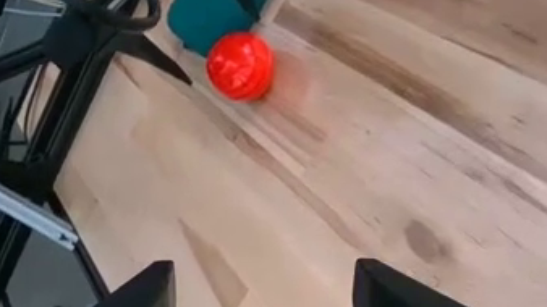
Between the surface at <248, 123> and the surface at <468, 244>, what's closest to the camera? The surface at <468, 244>.
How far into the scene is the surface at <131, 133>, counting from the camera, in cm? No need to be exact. 56 cm.
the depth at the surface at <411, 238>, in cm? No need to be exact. 33 cm.
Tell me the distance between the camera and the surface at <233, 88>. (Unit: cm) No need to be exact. 41 cm.
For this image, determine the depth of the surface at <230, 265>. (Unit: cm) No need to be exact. 42 cm.
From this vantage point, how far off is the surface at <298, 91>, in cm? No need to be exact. 41 cm.
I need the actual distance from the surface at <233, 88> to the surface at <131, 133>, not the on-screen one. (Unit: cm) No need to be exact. 19 cm.
